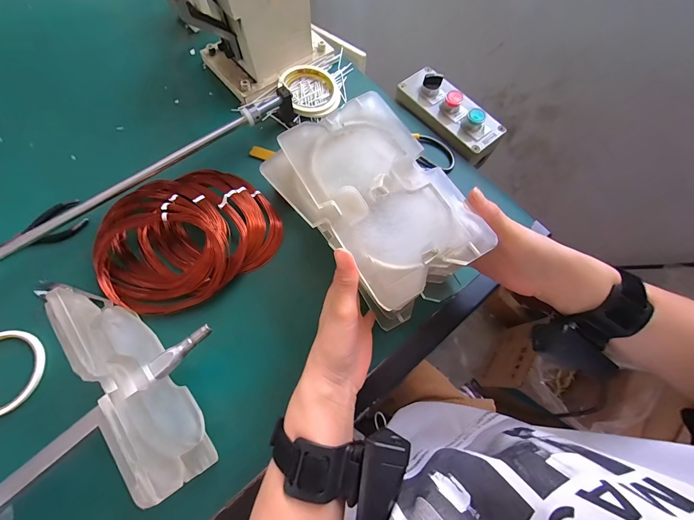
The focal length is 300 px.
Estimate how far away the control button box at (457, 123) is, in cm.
47.4
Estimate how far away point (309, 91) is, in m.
0.46
